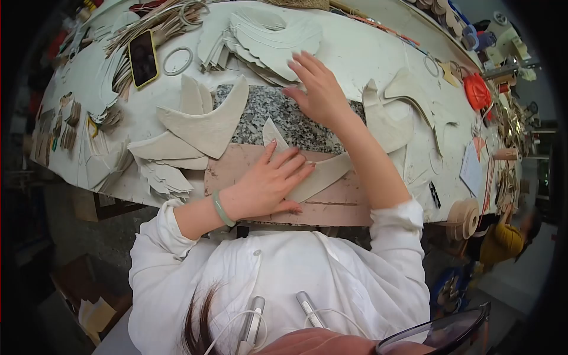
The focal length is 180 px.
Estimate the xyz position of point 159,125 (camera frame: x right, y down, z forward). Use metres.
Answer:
(-0.248, -0.101, 0.290)

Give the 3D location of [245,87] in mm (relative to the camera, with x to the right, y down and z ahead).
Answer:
(-78, -175, 323)

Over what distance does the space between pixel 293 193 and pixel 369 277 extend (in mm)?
211

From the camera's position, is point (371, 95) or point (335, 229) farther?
point (335, 229)

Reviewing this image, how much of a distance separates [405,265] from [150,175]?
47.5 cm

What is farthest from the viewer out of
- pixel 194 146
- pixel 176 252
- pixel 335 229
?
pixel 335 229

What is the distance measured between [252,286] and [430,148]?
22.89 inches

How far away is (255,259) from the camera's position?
22.8 cm

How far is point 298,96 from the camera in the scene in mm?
290

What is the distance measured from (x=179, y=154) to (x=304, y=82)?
0.263m

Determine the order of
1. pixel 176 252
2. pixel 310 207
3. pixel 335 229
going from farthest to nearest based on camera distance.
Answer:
pixel 335 229
pixel 310 207
pixel 176 252

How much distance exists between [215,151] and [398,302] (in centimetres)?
37.9

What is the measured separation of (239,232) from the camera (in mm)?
364

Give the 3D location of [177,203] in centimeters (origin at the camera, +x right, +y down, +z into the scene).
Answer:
(-19.3, 4.9, 28.7)

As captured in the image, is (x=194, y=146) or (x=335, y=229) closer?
(x=194, y=146)

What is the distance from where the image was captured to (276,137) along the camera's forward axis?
1.135 ft

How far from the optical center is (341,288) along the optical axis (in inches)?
7.56

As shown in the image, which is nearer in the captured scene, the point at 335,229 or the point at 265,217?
the point at 265,217

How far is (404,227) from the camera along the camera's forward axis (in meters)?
0.232

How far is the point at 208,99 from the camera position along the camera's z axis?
1.030ft

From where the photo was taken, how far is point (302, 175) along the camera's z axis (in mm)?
323

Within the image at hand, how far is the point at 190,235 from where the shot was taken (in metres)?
0.273

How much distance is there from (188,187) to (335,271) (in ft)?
0.994
